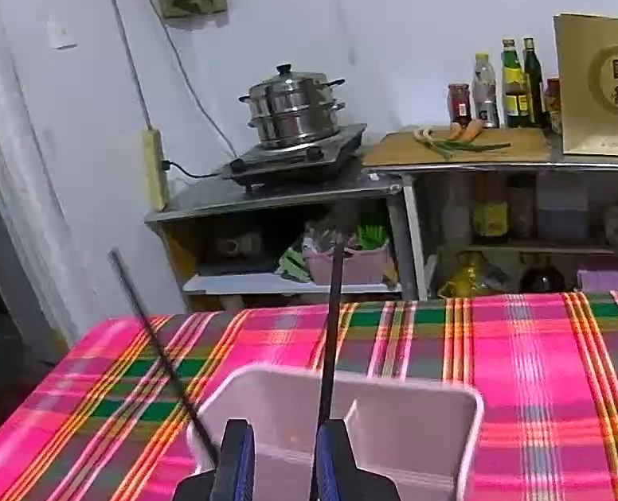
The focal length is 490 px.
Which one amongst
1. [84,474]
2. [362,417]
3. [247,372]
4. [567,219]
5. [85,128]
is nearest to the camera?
[362,417]

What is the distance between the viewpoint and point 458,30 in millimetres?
1316

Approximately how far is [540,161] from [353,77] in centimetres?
73.2

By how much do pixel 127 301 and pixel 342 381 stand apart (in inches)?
46.59

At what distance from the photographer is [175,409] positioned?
480 millimetres

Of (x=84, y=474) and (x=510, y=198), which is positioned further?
(x=510, y=198)

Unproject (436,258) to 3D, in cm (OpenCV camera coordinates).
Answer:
(37.2, 1.7, 139.9)

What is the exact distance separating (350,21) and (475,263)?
0.849 m

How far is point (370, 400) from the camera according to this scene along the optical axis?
255 millimetres

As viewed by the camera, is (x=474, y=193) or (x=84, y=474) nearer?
(x=84, y=474)

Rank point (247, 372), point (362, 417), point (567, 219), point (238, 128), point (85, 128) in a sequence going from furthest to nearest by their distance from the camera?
point (238, 128) > point (567, 219) > point (85, 128) > point (247, 372) > point (362, 417)

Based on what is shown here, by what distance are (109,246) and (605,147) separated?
49.28 inches

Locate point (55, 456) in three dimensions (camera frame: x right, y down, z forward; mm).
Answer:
(-270, 213, 438)

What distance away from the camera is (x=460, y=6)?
128.0 cm

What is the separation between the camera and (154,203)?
4.542 feet

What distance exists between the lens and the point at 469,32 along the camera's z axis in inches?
51.29

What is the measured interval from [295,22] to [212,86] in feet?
1.271

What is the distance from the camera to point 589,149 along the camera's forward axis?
94.6 centimetres

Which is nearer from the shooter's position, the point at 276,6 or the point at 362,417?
the point at 362,417

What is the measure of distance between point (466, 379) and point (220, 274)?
1.140 m

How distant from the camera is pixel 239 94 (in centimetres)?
164.7

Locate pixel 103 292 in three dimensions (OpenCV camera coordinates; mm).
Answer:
(-551, 103, 1234)

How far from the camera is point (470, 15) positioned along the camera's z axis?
4.205 feet
